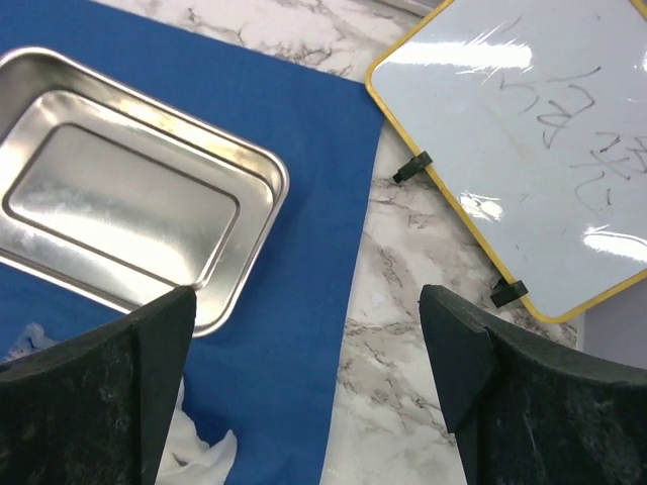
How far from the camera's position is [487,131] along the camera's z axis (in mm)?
359

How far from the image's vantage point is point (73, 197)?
12.85 inches

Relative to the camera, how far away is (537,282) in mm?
360

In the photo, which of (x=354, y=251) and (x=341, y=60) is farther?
(x=341, y=60)

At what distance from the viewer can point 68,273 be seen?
1.022ft

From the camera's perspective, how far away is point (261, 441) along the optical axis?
308 mm

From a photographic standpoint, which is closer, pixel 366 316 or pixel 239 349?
pixel 239 349

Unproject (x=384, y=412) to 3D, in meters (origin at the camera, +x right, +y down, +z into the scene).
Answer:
(0.051, 0.145, 0.342)

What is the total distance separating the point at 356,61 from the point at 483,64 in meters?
0.132

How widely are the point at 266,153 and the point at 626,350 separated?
1.284 ft

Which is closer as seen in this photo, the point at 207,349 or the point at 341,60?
the point at 207,349

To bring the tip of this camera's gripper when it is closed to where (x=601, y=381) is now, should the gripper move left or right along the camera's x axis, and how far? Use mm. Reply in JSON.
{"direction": "right", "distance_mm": 46}

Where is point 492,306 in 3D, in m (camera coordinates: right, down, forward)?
(0.163, 0.061, 0.386)

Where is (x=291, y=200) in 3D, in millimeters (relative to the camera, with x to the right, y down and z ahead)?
(-31, -40, 362)

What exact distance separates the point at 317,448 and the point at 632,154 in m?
0.356

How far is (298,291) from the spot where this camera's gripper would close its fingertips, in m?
0.196

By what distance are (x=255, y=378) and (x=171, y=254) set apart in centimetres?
12.4

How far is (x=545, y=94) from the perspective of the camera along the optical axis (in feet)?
1.128

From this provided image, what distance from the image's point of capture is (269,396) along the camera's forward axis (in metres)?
0.318

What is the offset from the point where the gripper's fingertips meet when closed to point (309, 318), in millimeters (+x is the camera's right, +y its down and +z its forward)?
(-6, 45, 190)

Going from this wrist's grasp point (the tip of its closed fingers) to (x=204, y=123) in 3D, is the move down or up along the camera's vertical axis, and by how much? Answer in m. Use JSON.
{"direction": "up", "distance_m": 0.115}

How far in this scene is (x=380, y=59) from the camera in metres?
0.381

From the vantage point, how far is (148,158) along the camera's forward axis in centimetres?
34.6

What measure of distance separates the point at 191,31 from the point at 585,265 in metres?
0.426

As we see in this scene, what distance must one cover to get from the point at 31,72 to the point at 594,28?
0.461 metres

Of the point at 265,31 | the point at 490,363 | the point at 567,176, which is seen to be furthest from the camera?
the point at 265,31

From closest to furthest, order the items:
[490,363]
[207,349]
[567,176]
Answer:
[490,363], [207,349], [567,176]
